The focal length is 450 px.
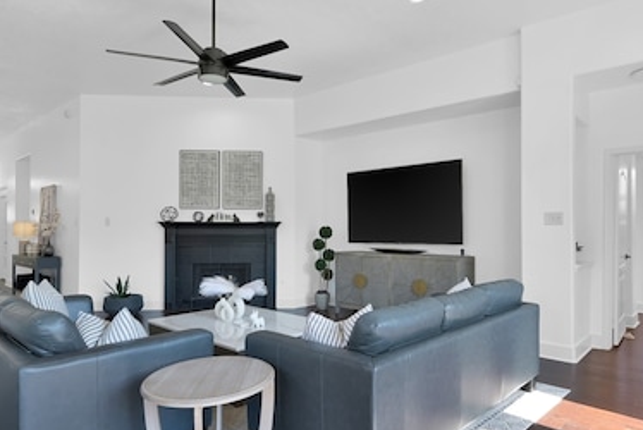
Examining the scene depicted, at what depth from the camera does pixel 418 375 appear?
207 cm

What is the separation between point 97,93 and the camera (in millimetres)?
6432

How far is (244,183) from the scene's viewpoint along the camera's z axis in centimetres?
657

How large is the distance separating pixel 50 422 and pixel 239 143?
16.4ft

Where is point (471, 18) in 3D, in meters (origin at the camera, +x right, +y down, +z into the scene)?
(1.37, -1.77, 4.04)

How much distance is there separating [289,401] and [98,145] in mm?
5481

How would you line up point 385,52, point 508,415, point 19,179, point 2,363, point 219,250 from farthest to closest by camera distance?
point 19,179, point 219,250, point 385,52, point 508,415, point 2,363

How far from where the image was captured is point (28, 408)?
1897 mm

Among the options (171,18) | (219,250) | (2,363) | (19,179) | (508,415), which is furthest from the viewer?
(19,179)

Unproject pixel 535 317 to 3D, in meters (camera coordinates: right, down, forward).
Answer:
(1.55, 0.74, 3.15)

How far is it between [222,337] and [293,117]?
4.08 m

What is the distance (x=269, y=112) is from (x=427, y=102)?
8.15ft

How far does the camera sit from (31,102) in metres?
6.95

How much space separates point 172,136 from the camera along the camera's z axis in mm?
6541

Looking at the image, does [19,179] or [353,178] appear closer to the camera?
[353,178]

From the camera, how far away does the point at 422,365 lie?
82.4 inches

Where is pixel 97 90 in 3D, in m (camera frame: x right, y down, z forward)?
(-3.01, -1.67, 6.30)

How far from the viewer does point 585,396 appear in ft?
10.3

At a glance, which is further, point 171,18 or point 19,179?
point 19,179

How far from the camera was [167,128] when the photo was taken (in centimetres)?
654

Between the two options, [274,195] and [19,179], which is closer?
[274,195]

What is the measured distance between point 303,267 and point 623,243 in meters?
4.21

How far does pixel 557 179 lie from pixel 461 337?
230cm
